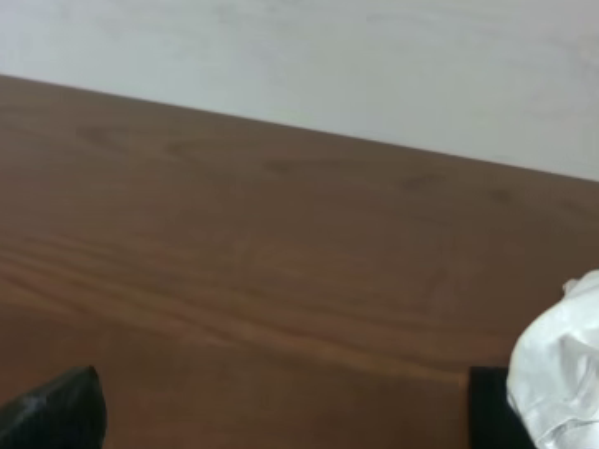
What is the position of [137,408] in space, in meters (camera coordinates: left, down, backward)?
(0.083, 0.096, -0.293)

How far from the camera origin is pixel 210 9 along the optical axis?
0.567 meters

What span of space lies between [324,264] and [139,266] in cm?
13.1

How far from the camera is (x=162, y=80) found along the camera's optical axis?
62.3cm

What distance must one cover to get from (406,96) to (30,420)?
1.759 ft

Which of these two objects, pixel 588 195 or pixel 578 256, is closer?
pixel 578 256

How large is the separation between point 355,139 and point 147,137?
0.724 feet

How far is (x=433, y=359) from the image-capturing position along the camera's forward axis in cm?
33.3

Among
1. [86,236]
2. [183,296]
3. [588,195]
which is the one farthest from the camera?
[588,195]

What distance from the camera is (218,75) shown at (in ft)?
1.984

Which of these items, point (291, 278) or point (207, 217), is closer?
point (291, 278)

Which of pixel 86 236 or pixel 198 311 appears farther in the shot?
pixel 86 236

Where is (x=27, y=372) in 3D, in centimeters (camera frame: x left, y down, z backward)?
(14.5, 7.9, -30.8)

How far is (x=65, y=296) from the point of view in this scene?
359mm

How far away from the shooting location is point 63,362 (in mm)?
315

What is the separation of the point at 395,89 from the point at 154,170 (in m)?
0.261

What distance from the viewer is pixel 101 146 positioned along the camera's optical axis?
538mm

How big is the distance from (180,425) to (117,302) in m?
0.105

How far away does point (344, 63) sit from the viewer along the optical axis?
0.565m

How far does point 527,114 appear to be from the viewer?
54.9 centimetres

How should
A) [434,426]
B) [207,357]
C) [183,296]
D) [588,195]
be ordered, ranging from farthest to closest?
[588,195] → [183,296] → [207,357] → [434,426]

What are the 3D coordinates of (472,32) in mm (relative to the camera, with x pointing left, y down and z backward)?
(-174, -194, -517)

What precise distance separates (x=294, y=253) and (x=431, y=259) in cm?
11.0
